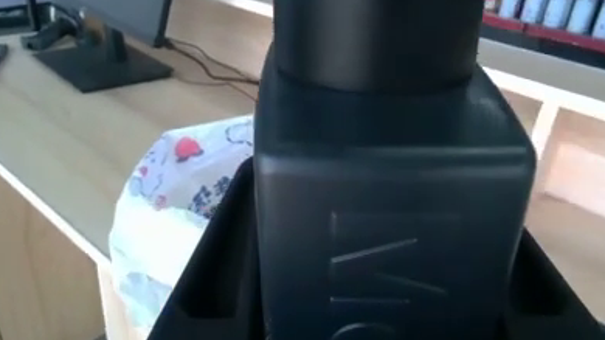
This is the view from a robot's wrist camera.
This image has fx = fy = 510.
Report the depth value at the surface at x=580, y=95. 53.5 centimeters.
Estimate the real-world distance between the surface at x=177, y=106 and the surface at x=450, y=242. 80.0 centimeters.
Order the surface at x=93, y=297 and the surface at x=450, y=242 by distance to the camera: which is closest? The surface at x=450, y=242.
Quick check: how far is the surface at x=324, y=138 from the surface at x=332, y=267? 1.8 centimeters.
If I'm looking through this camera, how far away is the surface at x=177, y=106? 82.8 centimeters.
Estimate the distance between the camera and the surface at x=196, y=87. 90.1 centimeters.
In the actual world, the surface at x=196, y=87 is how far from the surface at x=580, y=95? 60.6 centimeters.
